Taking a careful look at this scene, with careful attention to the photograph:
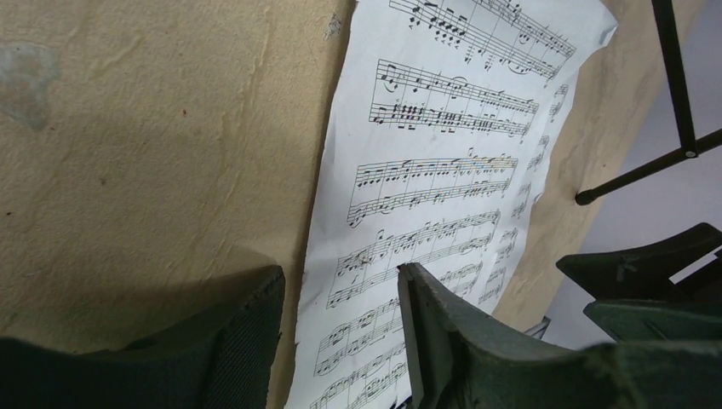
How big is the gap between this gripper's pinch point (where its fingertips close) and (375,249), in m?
0.041

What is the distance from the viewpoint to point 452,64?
0.170 meters

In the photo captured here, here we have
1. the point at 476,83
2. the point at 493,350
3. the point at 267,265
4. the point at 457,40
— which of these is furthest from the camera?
the point at 476,83

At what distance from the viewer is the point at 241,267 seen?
0.134m

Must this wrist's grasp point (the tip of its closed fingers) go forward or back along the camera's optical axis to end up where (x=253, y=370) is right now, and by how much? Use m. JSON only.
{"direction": "back", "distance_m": 0.045}

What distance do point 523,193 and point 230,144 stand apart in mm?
266

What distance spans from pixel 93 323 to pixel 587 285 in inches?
13.17

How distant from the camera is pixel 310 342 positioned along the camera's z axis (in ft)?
0.574

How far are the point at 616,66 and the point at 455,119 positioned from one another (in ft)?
0.980

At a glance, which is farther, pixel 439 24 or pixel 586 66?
pixel 586 66

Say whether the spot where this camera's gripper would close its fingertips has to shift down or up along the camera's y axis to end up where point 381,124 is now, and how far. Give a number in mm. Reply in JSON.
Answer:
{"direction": "up", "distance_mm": 60}

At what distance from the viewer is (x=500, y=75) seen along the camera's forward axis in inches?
8.07

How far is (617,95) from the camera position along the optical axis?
0.428 meters

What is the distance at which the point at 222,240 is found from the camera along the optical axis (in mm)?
124

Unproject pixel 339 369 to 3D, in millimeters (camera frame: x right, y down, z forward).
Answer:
(-15, 89, 201)

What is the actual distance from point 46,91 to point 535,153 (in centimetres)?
29.8

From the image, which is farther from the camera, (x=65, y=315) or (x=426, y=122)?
(x=426, y=122)

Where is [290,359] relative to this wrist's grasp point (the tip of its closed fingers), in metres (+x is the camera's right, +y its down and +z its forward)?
(-0.028, 0.046, 0.023)

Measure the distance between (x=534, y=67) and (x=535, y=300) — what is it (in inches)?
17.57

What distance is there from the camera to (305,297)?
0.161m

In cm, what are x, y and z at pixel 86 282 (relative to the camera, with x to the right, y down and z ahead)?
(-7.6, 2.0, 9.8)

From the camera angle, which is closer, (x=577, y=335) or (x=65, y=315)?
(x=65, y=315)

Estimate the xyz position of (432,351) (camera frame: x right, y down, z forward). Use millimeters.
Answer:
(19, 42, 108)

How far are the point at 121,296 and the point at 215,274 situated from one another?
0.029 metres

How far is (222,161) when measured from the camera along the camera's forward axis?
4.43 inches

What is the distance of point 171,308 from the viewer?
0.120 metres

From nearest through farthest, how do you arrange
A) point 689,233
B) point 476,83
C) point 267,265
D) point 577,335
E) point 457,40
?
point 267,265 → point 457,40 → point 476,83 → point 689,233 → point 577,335
